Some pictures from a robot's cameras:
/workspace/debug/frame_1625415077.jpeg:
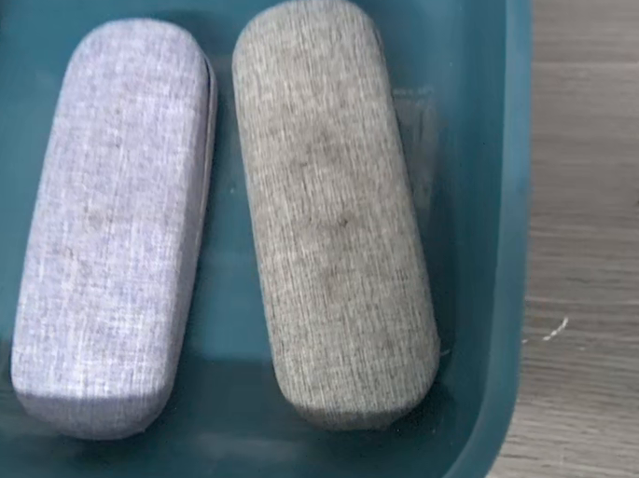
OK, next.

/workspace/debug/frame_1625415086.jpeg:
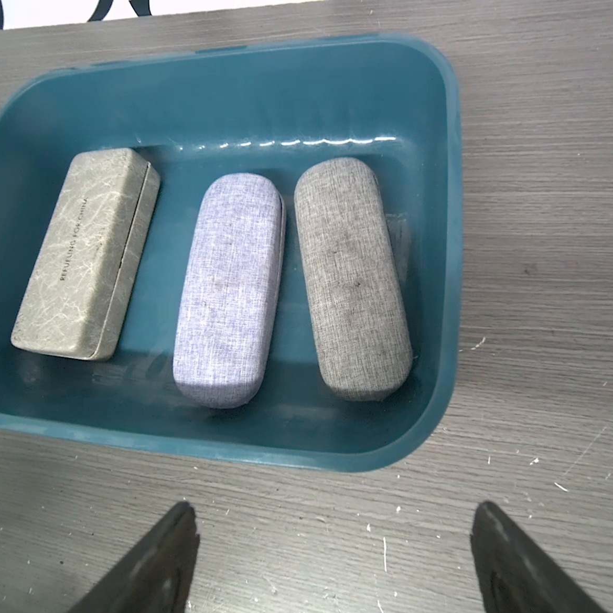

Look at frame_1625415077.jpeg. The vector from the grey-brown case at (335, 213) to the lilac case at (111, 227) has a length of 8.2cm.
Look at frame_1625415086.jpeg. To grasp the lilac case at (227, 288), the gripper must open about 6.1cm.
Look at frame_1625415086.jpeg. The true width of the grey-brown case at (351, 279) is 5.6cm.
